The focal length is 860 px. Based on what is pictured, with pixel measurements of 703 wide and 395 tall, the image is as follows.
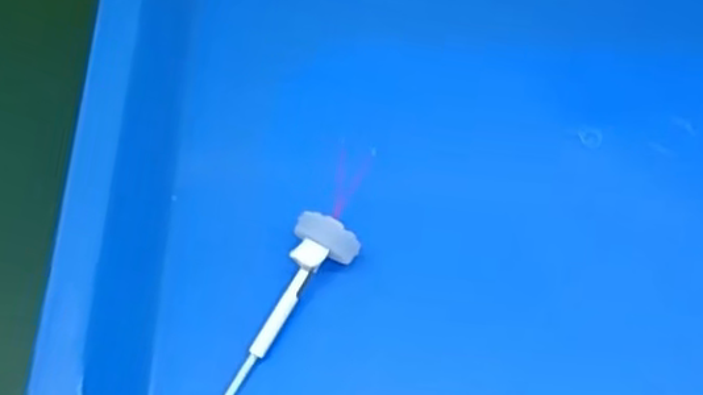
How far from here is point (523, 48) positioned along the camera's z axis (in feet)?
1.097

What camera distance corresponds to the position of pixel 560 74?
1.090 feet

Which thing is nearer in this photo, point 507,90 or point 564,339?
point 564,339

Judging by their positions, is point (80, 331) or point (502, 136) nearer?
point (80, 331)

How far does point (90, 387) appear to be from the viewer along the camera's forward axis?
24.1 centimetres

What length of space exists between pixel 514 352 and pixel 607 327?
3.6 centimetres

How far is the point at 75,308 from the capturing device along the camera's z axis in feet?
0.825

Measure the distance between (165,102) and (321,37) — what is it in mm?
64

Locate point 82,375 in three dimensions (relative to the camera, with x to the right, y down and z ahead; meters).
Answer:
(-0.072, 0.049, 0.241)

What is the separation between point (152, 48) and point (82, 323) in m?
0.098

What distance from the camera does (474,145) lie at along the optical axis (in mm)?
326

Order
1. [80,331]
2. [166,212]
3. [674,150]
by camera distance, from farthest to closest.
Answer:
[674,150] > [166,212] > [80,331]

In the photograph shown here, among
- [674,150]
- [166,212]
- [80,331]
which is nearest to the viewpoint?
[80,331]

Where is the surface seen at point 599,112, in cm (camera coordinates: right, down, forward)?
(9.6, -3.3, 32.8)

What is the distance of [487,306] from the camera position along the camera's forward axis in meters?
0.303

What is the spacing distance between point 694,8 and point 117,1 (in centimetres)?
21.3

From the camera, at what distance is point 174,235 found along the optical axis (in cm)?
28.9

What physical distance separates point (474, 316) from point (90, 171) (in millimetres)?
134

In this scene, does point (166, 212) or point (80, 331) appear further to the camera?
point (166, 212)

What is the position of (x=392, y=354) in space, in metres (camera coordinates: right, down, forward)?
(0.014, 0.054, 0.293)

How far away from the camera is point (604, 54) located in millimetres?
333

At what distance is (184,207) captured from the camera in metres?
0.295

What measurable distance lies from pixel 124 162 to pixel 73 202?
0.068 ft
